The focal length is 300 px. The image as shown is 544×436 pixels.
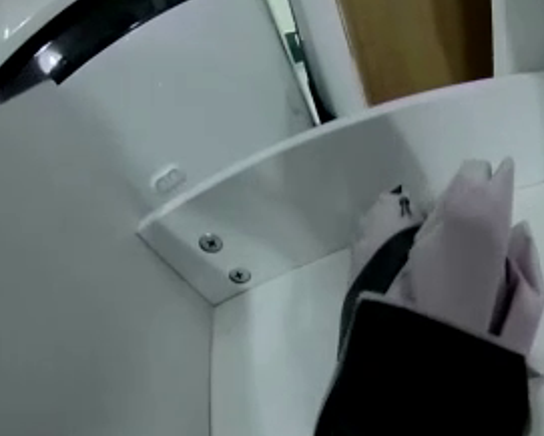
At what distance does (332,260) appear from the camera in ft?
0.735

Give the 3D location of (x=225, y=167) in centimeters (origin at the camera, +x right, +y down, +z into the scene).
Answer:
(-9.0, -9.7, 65.7)

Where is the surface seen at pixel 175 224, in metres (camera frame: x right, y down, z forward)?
(-0.067, 0.002, 0.235)

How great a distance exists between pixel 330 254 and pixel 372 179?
63 mm

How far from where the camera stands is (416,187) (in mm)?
199

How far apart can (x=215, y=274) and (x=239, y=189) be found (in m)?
0.072

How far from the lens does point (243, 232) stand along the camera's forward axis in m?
0.232

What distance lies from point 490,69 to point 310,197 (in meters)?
0.256

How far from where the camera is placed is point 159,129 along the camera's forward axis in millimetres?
598

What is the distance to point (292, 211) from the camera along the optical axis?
0.726 ft

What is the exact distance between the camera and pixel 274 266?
0.242m

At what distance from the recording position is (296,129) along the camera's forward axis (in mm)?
717

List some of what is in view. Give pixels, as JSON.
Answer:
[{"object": "umbrella", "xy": [452, 250]}]

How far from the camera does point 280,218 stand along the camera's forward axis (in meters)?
0.224
